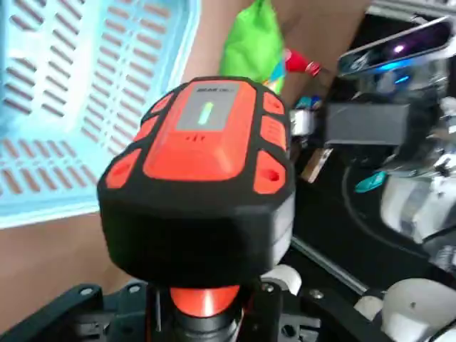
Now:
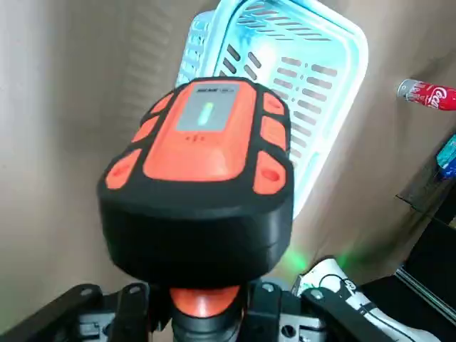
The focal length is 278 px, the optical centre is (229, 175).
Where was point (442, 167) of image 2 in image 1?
hidden
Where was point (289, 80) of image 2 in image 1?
[122, 22]
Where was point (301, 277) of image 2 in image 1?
hidden
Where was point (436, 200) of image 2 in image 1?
[292, 156]
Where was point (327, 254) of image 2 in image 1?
hidden
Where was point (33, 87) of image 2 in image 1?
out of view
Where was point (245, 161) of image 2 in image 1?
moved
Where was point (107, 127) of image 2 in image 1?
out of view
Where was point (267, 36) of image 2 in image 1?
out of view
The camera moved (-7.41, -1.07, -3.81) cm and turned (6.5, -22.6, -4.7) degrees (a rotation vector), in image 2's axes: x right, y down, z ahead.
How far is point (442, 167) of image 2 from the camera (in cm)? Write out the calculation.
Match in image 1: hidden, so can't triangulate
Estimated depth ≈ 94.6 cm
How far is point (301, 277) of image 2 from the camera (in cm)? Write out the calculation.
Match in image 1: hidden, so can't triangulate
Estimated depth ≈ 94.1 cm
